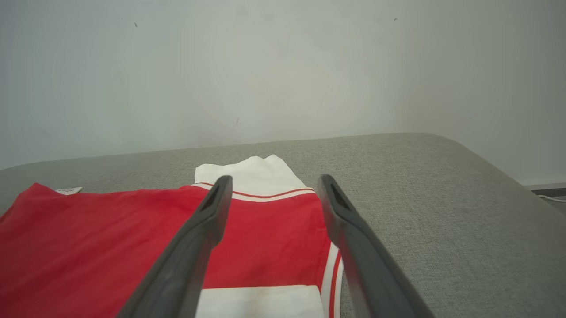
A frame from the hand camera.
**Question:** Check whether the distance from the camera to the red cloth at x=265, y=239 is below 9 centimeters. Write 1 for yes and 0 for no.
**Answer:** 0

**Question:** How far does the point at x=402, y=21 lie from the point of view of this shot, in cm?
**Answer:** approx. 40.7 centimeters

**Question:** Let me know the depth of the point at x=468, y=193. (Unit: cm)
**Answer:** approx. 24.7 centimeters

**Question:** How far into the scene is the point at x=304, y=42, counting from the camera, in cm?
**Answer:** approx. 43.9 centimeters

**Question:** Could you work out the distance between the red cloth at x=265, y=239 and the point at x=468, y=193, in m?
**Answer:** approx. 0.239 meters

